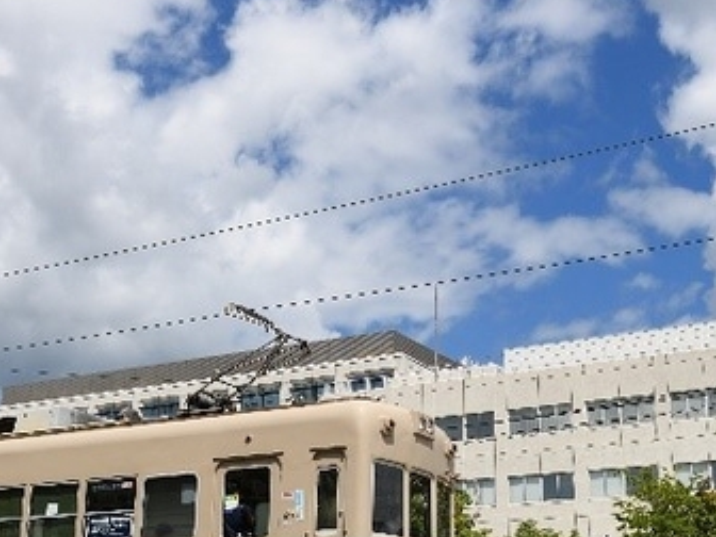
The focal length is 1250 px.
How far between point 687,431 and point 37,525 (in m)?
49.3

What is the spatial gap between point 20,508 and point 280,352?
4283 mm

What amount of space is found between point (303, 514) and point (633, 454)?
50.0 metres

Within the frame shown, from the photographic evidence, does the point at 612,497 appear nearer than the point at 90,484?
No

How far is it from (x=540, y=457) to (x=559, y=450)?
1.11 m

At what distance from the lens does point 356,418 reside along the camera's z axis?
1454 cm

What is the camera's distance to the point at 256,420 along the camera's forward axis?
1494 cm

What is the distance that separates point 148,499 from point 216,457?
1.09 metres

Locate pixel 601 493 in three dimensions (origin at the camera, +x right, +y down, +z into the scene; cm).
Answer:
(1211, 1122, 6229)

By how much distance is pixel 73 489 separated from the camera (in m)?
15.8

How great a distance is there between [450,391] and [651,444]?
468 inches

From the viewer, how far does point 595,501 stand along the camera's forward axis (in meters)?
62.3

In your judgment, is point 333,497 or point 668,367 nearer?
point 333,497

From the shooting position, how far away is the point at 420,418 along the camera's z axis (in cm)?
1591

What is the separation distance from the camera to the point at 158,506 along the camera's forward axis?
15.1m

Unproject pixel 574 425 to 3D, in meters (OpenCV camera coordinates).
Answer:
(11.02, 8.04, 64.01)

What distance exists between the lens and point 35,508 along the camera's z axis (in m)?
16.1

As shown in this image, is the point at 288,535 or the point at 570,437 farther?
the point at 570,437

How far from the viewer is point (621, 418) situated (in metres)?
62.7

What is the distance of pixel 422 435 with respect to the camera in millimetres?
15806

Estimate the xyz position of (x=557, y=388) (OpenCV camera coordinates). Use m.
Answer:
(10.30, 6.28, 65.00)
